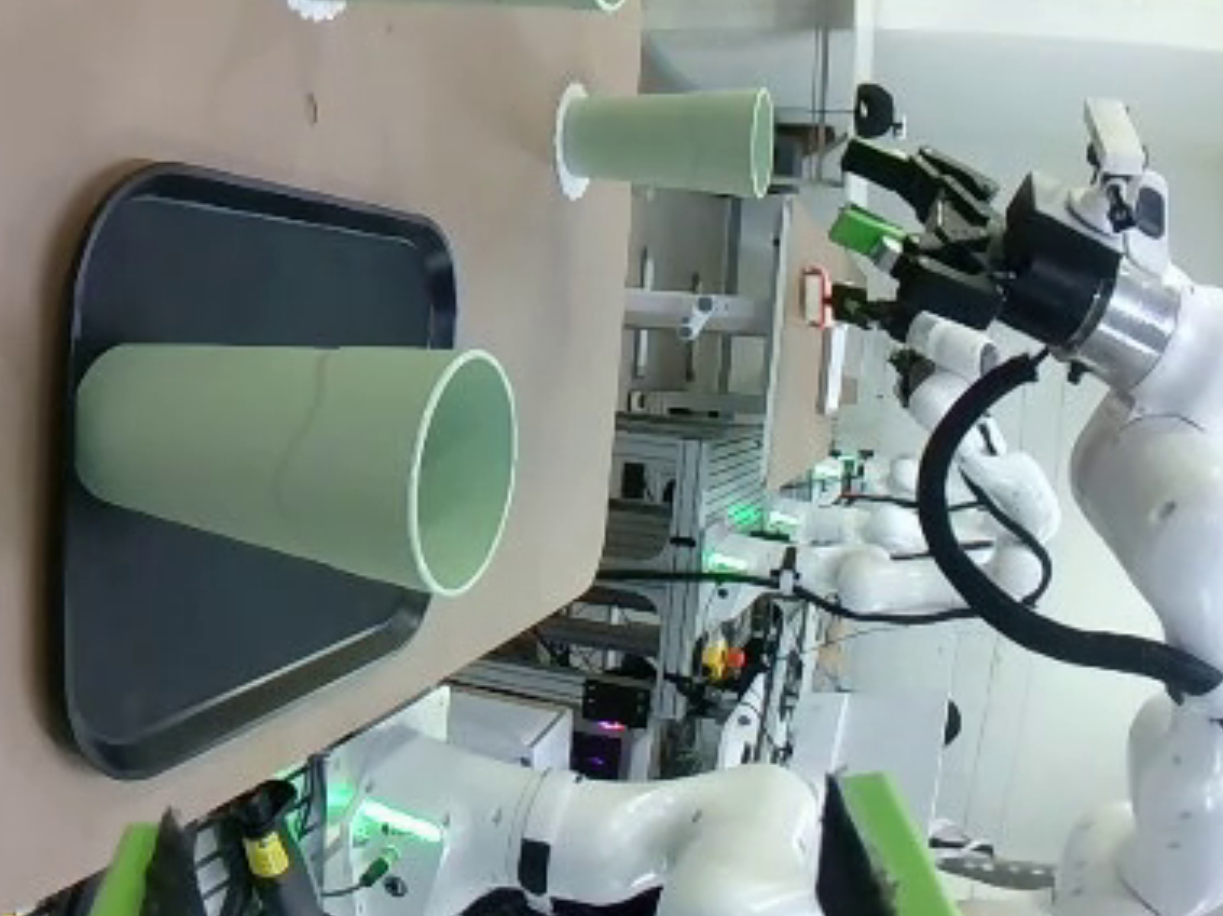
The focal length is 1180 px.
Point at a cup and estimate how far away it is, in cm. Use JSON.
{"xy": [351, 461], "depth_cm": 37.5}
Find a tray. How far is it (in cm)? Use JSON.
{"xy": [186, 632], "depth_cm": 52.2}
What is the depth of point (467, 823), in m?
0.969
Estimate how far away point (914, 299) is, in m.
0.623
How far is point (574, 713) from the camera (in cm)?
269.0
